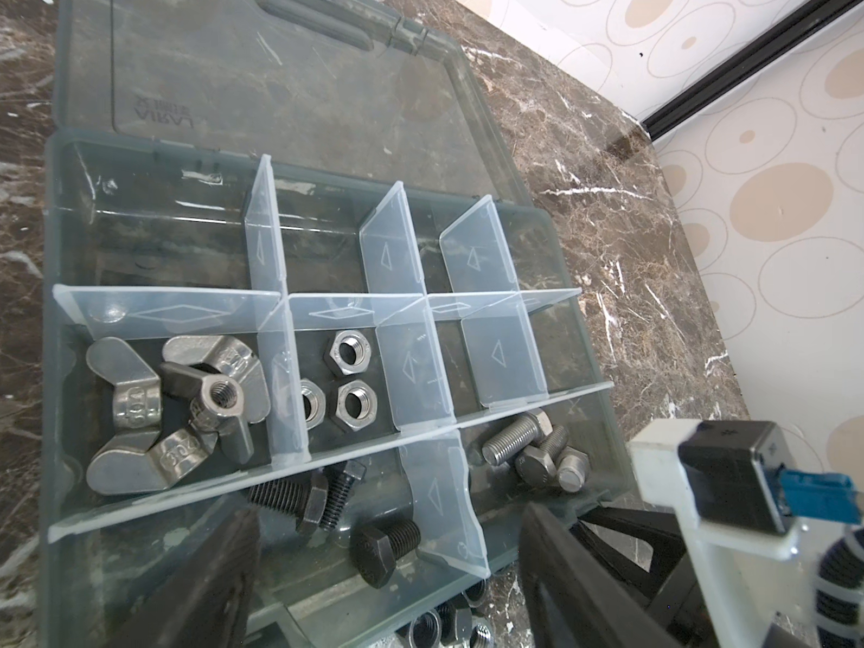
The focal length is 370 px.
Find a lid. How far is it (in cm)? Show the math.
Position in the image: (320, 82)
Endpoints: (60, 34), (488, 109)
Span in the image = √((488 - 60)² + (109 - 34)²) = 435 px
Real span ≈ 33.4 cm
Distance = focal length × real span / span in the image = 370 × 33.4 / 435 = 28.4 cm
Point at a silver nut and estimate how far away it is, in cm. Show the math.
Position in the image: (349, 351)
Endpoints: (332, 370), (365, 337)
Span in the image = √((365 - 332)² + (370 - 337)²) = 47 px
Real span ≈ 2.7 cm
Distance = focal length × real span / span in the image = 370 × 2.7 / 47 = 21.3 cm
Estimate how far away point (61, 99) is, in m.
0.18
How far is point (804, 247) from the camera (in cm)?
50.7
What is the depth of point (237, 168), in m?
0.17
